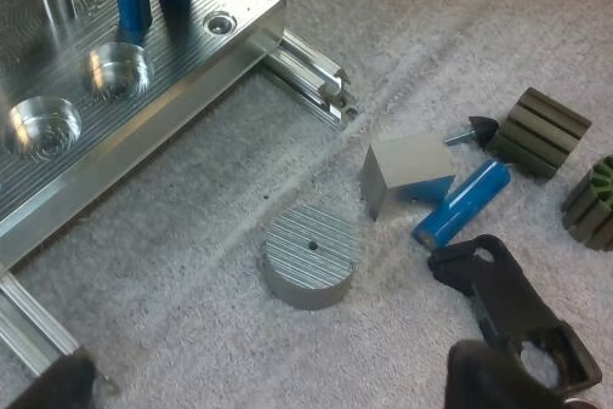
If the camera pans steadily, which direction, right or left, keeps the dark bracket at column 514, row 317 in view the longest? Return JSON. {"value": "right"}
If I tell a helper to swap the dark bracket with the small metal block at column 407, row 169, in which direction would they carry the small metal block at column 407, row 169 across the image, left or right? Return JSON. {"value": "right"}
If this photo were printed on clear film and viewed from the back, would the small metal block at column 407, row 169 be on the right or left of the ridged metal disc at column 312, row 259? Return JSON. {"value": "left"}
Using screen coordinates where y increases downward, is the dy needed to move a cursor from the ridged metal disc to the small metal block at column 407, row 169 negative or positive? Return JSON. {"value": "negative"}
